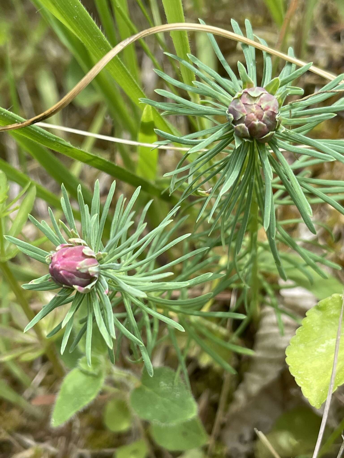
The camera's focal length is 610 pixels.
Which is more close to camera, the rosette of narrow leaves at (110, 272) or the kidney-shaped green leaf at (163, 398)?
the rosette of narrow leaves
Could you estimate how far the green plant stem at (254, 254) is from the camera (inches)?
about 5.1 in
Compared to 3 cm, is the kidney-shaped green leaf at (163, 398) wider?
no
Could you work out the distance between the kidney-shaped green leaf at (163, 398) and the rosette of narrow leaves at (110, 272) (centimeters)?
about 4.0 cm
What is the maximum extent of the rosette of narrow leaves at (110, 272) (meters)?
about 0.042 m
